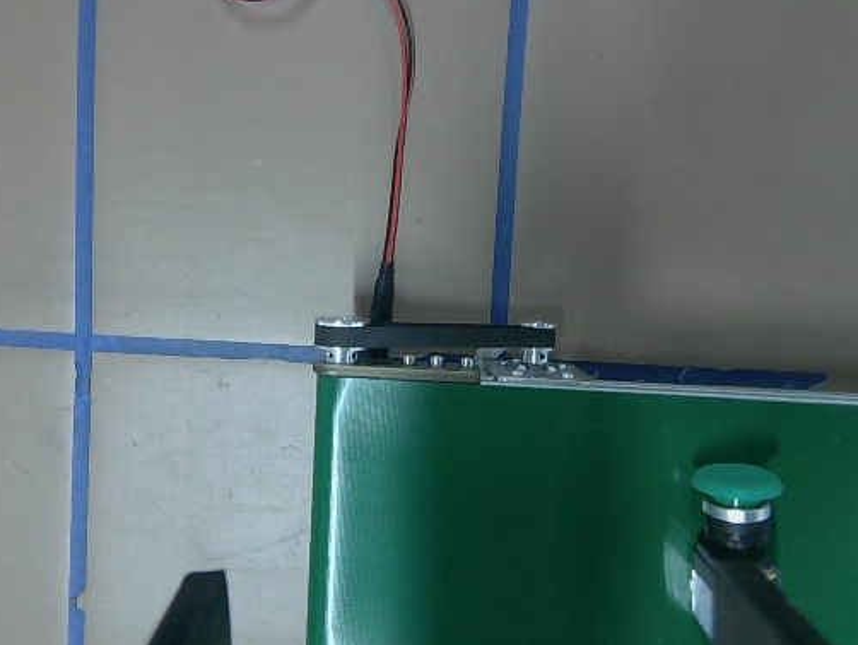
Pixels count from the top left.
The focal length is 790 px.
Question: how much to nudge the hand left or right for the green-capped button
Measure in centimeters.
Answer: 13.9 cm right

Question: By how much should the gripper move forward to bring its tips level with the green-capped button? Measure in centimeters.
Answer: ~20.2 cm

